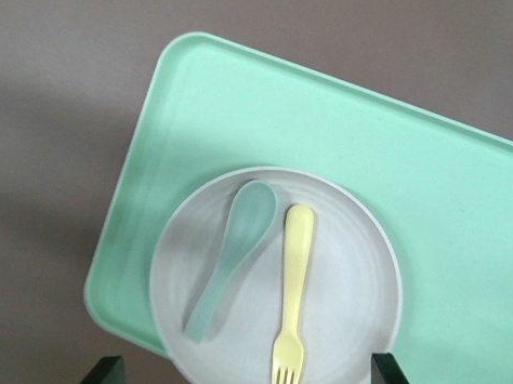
Would pulling the pale round plate near [352, 298] to the left bring it closer to the centre of the photo? yes
If I poke the tray near [503, 230] on its right side, will it slide toward the centre of the photo? yes
